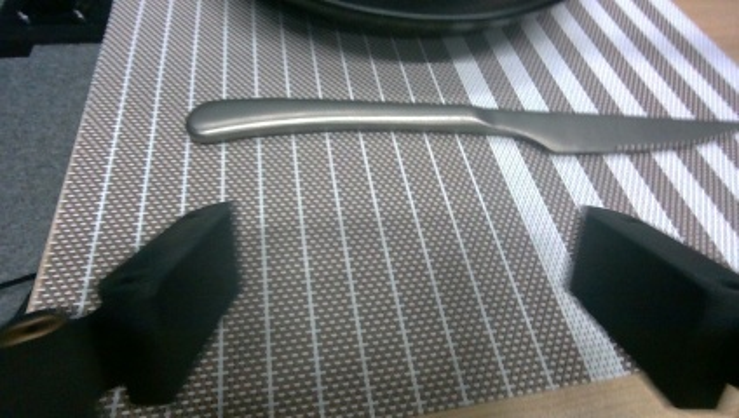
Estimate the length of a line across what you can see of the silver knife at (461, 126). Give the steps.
True size ≈ 21.6 cm
Opposite edges: (187, 118), (715, 134)
Apparent size = √((715 − 187)² + (134 − 118)²) = 528 px
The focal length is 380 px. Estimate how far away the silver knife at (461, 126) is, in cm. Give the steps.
Depth = focal length × true size / apparent size = 380 × 21.6 / 528 = 15.5 cm
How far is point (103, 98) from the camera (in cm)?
14.9
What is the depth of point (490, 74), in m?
0.17
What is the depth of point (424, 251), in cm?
12.5
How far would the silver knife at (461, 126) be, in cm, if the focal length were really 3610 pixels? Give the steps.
Depth = focal length × true size / apparent size = 3610 × 21.6 / 528 = 147.7 cm
